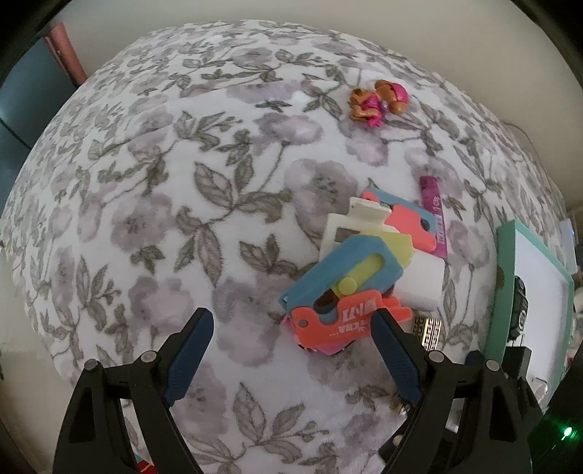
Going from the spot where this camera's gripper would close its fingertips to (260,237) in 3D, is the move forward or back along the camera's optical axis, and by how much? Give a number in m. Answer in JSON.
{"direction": "forward", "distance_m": 0.039}

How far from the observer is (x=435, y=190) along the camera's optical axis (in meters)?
0.18

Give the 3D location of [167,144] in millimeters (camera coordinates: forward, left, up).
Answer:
(189, 128, 110)

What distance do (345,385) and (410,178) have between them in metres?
0.19

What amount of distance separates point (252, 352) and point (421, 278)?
0.13 m

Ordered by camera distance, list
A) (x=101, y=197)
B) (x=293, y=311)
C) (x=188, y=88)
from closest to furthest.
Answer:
(x=293, y=311) → (x=101, y=197) → (x=188, y=88)

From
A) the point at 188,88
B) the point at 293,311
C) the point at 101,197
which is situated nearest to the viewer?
the point at 293,311

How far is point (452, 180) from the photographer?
0.19 m

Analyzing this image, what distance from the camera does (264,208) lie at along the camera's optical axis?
0.17 metres

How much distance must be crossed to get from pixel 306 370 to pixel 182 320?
101mm

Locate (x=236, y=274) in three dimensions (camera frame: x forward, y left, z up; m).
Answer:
(0.163, 0.040, -0.017)

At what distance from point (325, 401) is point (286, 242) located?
0.13 meters

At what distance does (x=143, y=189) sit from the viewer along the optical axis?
17.7cm

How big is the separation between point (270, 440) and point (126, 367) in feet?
0.44

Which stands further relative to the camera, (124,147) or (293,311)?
(124,147)

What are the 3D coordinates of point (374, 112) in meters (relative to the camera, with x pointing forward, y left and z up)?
(0.187, -0.085, 0.141)

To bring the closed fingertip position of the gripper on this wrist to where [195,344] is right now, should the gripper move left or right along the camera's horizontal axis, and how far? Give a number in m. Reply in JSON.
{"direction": "left", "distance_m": 0.042}

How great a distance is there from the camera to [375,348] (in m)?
0.15

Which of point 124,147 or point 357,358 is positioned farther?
point 124,147

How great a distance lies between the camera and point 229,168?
18.4 centimetres

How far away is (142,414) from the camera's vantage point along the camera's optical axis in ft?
0.14

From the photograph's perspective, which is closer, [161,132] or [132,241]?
[132,241]

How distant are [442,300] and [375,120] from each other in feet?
0.61

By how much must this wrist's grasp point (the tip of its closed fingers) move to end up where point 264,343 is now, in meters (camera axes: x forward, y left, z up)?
(0.021, 0.018, -0.032)

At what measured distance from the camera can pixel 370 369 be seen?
0.485ft

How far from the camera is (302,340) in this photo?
0.12m

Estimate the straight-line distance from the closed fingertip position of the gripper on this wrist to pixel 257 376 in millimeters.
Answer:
63
